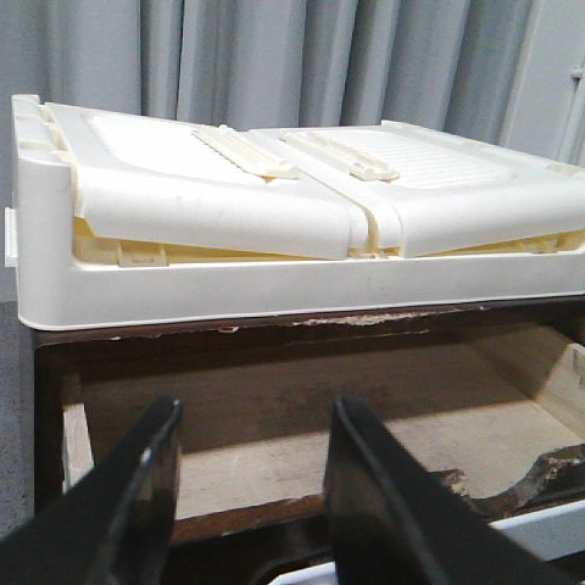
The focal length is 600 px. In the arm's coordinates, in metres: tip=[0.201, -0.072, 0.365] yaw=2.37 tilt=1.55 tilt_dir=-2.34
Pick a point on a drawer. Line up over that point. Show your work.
Drawer: pixel (499, 408)
Going straight down, the gripper lands: below the image
Error right in the image: about 0.177 m
Error up in the image: about 0.239 m
Image right, in the arm's axes = (cos(yaw), sin(yaw)) = (cos(2.37), sin(2.37)) = (-0.717, 0.697)
Image up, in the arm's axes = (-sin(yaw), cos(yaw)) = (-0.697, -0.717)
Move = error right * image right + error up * image up = 0.177 * (-0.717, 0.697) + 0.239 * (-0.697, -0.717) = (-0.293, -0.048) m
Target = tip + move = (0.201, -0.072) + (-0.293, -0.048) = (-0.092, -0.120) m
Distance to move = sqrt((-0.293)^2 + (-0.048)^2) = 0.297 m
Lined up before the move (within 0.02 m)? 0.297 >= 0.02, so no
